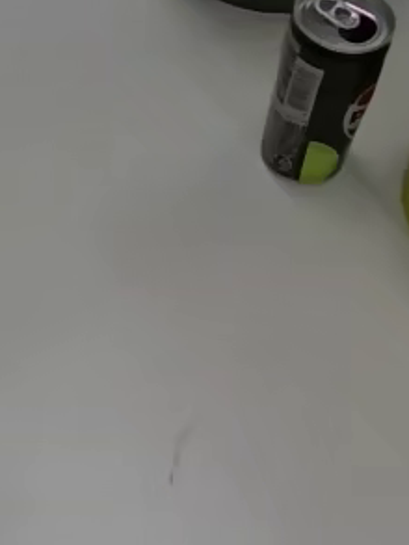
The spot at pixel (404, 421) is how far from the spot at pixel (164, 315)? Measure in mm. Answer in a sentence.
A straight line from the spot at pixel (164, 315) to the spot at pixel (404, 421) would be 131 mm long.
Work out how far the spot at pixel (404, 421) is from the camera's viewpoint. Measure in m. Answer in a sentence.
From the lens, the spot at pixel (404, 421) is about 0.362 m away.
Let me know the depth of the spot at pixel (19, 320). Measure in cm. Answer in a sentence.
The spot at pixel (19, 320) has a depth from the camera of 36.1 cm.
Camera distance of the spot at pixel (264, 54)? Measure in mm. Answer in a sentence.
The z-distance from the camera to the spot at pixel (264, 54) is 497 mm.
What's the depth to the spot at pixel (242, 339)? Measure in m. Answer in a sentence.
The spot at pixel (242, 339) appears at a camera distance of 0.376 m.
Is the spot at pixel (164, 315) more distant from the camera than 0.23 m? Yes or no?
yes
